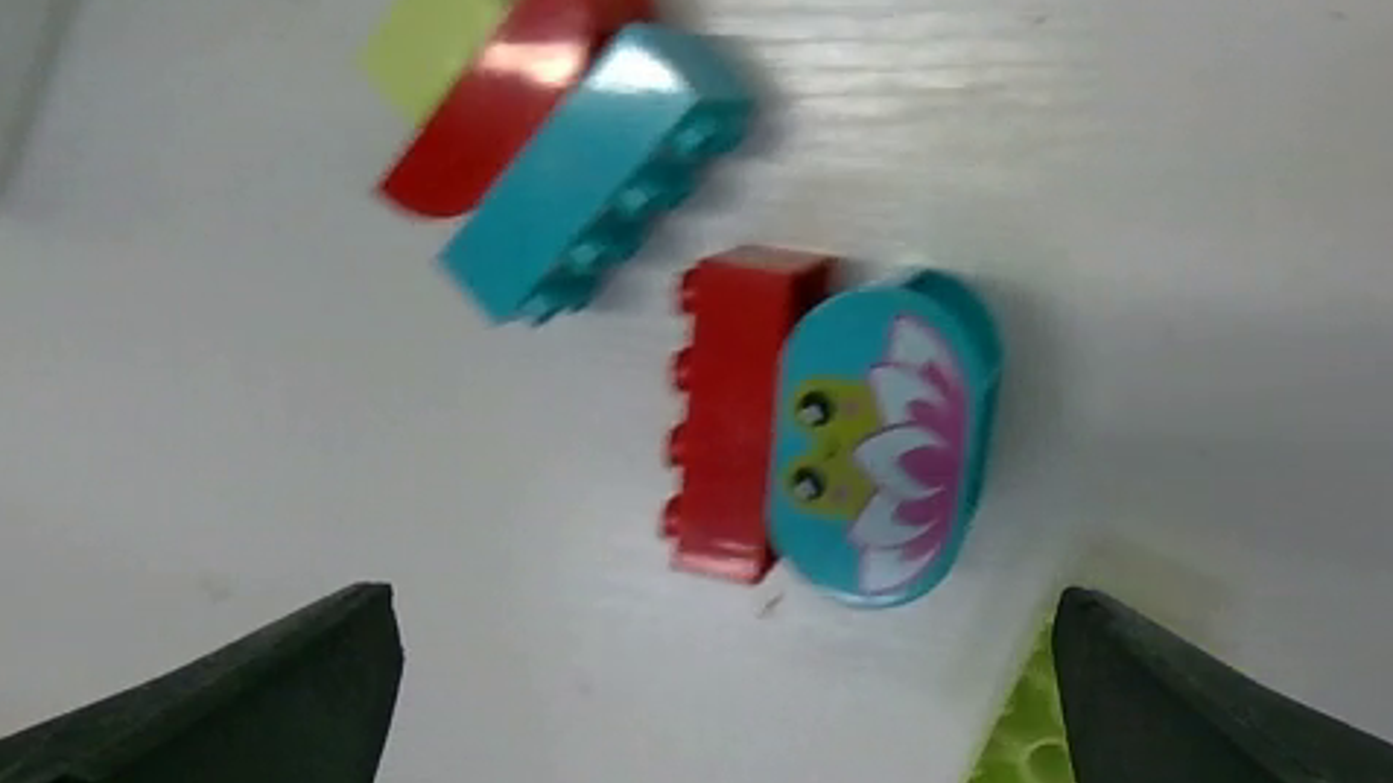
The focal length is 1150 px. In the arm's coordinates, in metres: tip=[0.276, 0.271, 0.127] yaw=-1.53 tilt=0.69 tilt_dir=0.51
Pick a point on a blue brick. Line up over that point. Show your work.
Blue brick: pixel (629, 144)
Where the gripper would land: (878, 476)
Error right in the image ≈ -0.049 m
Error up in the image ≈ 0.060 m
Image right, in the arm's axes = (cos(yaw), sin(yaw)) = (cos(-1.53), sin(-1.53)) = (0.041, -0.999)
Image up, in the arm's axes = (-sin(yaw), cos(yaw)) = (0.999, 0.041)
Move = error right * image right + error up * image up = -0.049 * (0.041, -0.999) + 0.060 * (0.999, 0.041) = (0.058, 0.051) m
Target = tip + move = (0.276, 0.271) + (0.058, 0.051) = (0.334, 0.322) m
Distance to move = sqrt(0.058^2 + 0.051^2) = 0.077 m
Lined up to begin with (within 0.02 m)? 0.077 >= 0.02, so no
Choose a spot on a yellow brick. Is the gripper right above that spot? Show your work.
Yellow brick: pixel (454, 4)
Where the gripper would land: (878, 476)
Error right in the image ≈ -0.084 m
Error up in the image ≈ 0.085 m
Image right, in the arm's axes = (cos(yaw), sin(yaw)) = (cos(-1.53), sin(-1.53)) = (0.041, -0.999)
Image up, in the arm's axes = (-sin(yaw), cos(yaw)) = (0.999, 0.041)
Move = error right * image right + error up * image up = -0.084 * (0.041, -0.999) + 0.085 * (0.999, 0.041) = (0.081, 0.087) m
Target = tip + move = (0.276, 0.271) + (0.081, 0.087) = (0.357, 0.358) m
Distance to move = sqrt(0.081^2 + 0.087^2) = 0.119 m
Lined up (within 0.02 m)? 0.119 >= 0.02, so no
